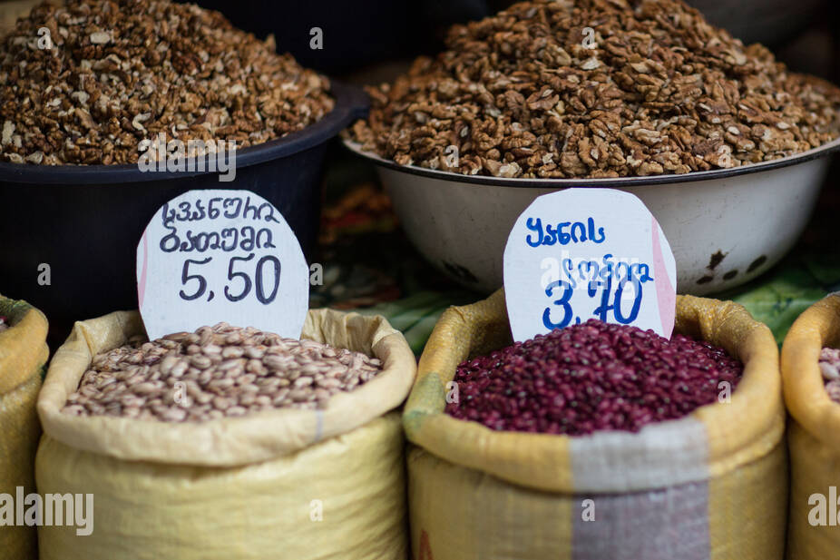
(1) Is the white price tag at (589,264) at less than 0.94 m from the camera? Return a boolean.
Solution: False
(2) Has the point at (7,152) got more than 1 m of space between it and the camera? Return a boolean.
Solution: True
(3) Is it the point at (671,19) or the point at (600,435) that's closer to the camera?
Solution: point at (600,435)
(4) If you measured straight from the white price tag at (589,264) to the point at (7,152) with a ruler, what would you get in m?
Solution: 0.6
